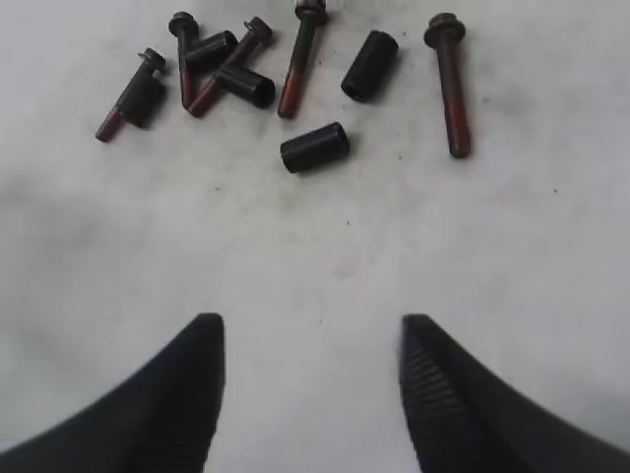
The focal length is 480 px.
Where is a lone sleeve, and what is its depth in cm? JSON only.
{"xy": [315, 147], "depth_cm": 25.0}
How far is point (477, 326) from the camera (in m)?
0.20
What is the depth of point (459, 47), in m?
0.25
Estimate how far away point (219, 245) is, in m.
0.27
